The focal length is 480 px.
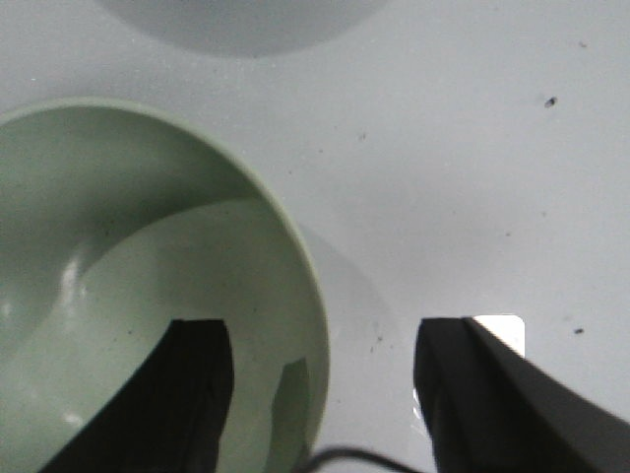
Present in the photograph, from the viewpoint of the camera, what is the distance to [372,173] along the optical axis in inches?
7.28

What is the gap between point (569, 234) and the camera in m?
0.18

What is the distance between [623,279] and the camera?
0.582 ft

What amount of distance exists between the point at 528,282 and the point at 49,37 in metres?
0.21

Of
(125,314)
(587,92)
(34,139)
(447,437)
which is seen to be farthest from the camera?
(125,314)

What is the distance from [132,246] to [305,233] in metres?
0.07

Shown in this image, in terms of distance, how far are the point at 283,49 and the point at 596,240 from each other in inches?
5.36

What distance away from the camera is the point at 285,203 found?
18.8 centimetres

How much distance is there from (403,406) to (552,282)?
7.3 centimetres

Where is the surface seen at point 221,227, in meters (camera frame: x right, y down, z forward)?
(-0.035, 0.001, 0.188)

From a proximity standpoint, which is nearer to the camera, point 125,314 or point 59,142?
point 59,142

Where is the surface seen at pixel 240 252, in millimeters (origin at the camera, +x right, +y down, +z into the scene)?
(-28, 11, 187)

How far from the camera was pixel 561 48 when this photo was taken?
17.7 cm

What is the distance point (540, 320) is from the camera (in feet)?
0.59

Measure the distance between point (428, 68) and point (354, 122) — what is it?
0.110 feet

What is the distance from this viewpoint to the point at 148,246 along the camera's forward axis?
0.19 meters

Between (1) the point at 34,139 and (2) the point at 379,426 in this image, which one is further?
(2) the point at 379,426

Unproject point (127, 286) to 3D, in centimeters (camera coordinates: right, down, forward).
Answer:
(-7.4, 2.5, 19.6)

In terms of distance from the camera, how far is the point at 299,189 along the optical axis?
0.19m

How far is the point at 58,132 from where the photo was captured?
151 millimetres

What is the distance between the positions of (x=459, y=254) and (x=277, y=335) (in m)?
0.08

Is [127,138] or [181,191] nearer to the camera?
[127,138]

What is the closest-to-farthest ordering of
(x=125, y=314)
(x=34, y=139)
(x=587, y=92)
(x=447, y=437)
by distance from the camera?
1. (x=447, y=437)
2. (x=34, y=139)
3. (x=587, y=92)
4. (x=125, y=314)
